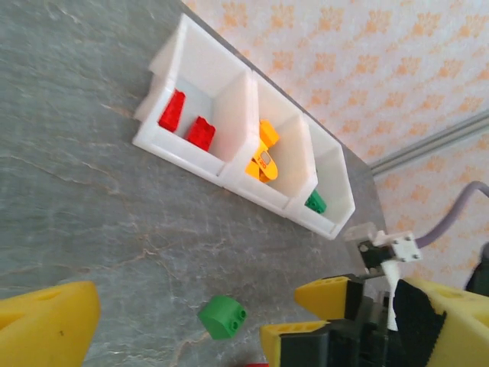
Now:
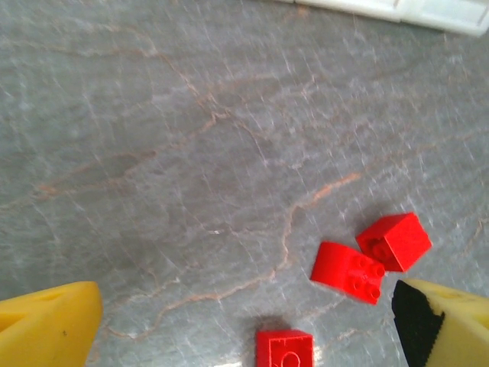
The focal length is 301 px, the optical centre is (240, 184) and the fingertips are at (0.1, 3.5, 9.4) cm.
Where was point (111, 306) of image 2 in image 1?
out of view
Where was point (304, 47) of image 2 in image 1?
[221, 217]
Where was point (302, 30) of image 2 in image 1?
[222, 205]
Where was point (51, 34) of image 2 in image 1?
[44, 158]
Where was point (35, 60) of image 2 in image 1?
[23, 174]
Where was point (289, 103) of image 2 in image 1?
[202, 255]
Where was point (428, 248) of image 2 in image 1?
out of view
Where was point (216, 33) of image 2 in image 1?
[164, 191]
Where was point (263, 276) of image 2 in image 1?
out of view
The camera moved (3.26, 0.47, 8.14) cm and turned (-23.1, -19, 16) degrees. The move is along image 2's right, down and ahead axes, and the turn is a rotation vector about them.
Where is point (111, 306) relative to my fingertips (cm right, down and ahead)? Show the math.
Match in image 1: out of view, so can't triangulate
Depth by eye ~ 17.9 cm
Right of the camera = (x - centre x) * depth / focal length = (111 - 240) * 17.9 / 301 = -7.7 cm
Down from the camera = (y - centre y) * depth / focal length = (306 - 184) * 17.9 / 301 = 7.3 cm
Offset = (right, down, depth) - fingertips = (-7.7, 7.3, 17.9) - (0.1, 3.5, 9.4) = (-7.8, 3.8, 8.5) cm
Is that point where the fingertips would close? no
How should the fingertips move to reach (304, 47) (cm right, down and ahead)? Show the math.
Match in image 1: (221, 217)
Lens distortion: small
Without the rotation = (221, 217) rotated by (23.1, 19, -16) degrees = (317, 82)
Disparity in y = 82 - 47 = 35 px
Pixels from centre = 82 - 184 = -102 px
Depth = (focal length * move down - pixels from centre * move ahead) / disparity = (301 * 0.47 - (-102) * 8.14) / 35 = (141.47 - (-830.28)) / 35 = 971.75 / 35 = 27.8 cm
Right of the camera = (x - centre x) * depth / focal length = (304 - 240) * 27.8 / 301 = 5.9 cm
Down from the camera = (y - centre y) * depth / focal length = (47 - 184) * 27.8 / 301 = -12.7 cm
Offset = (right, down, depth) - fingertips = (5.9, -12.7, 27.8) - (0.1, 3.5, 9.4) = (5.8, -16.2, 18.4) cm
Is that point where the fingertips would close? no
